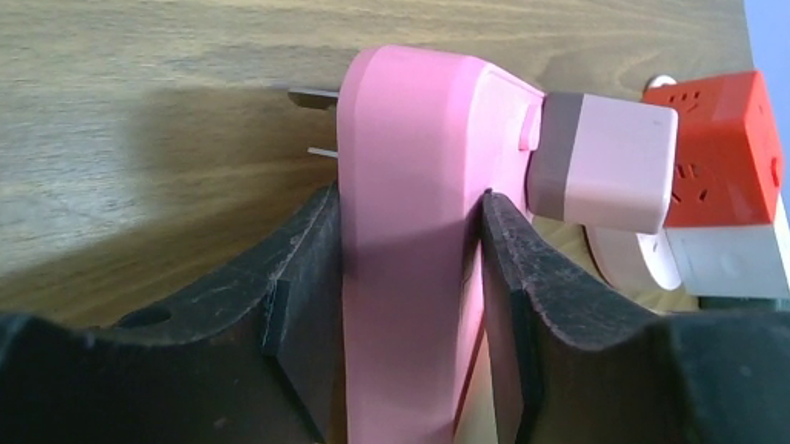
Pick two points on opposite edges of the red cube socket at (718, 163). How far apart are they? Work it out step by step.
True size: about 7.6 cm
Opposite edges: (703, 78), (730, 225)
Size in the image = sqrt((730 - 703)^2 + (225 - 78)^2) = 149 px
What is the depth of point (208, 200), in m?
0.16
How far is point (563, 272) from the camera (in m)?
0.09
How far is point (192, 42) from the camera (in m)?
0.16
